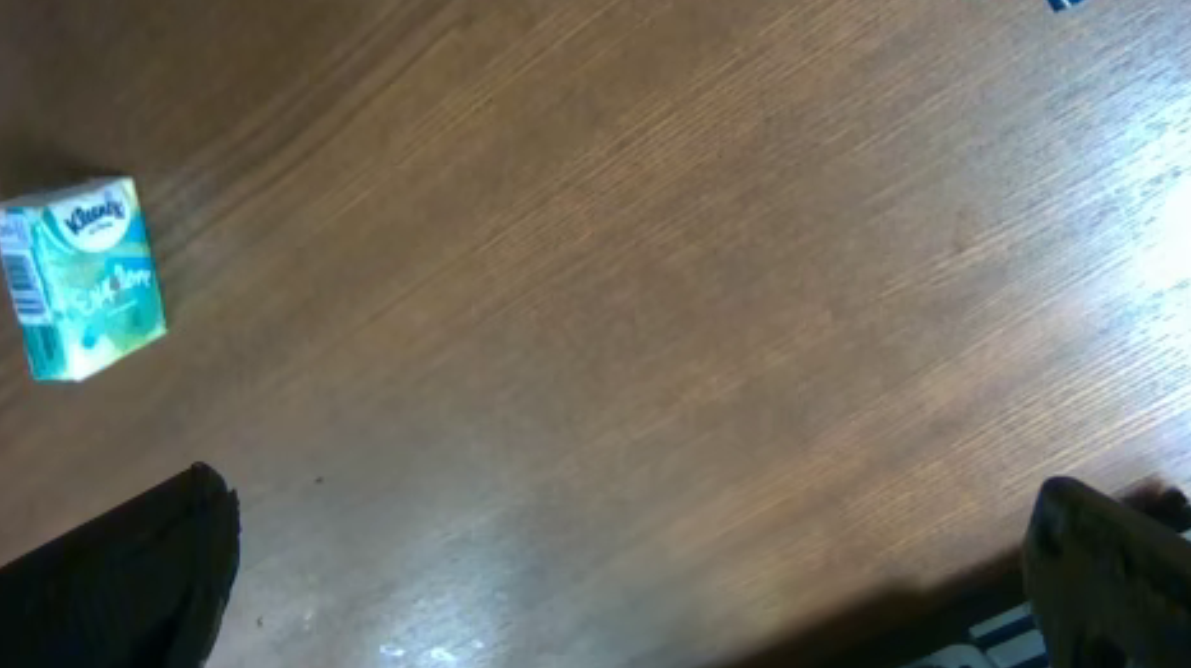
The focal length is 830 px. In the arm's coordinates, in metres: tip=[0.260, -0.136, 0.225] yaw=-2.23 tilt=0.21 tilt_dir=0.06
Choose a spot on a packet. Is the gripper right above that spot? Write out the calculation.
Packet: pixel (70, 233)
Where the gripper would land: (715, 142)
Offset right in the image ~ -0.253 m
Offset up in the image ~ -0.037 m
Image right, in the arm's axes = (cos(yaw), sin(yaw)) = (cos(-2.23), sin(-2.23)) = (-0.612, -0.790)
Image up, in the arm's axes = (-sin(yaw), cos(yaw)) = (0.790, -0.612)
Move = offset right * image right + offset up * image up = -0.253 * (-0.612, -0.790) + (-0.037) * (0.790, -0.612) = (0.126, 0.223) m
New position = tip + move = (0.260, -0.136) + (0.126, 0.223) = (0.386, 0.087) m
Length of the move = sqrt(0.126**2 + 0.223**2) = 0.256 m
Lined up (within 0.02 m)? 0.256 >= 0.02, so no
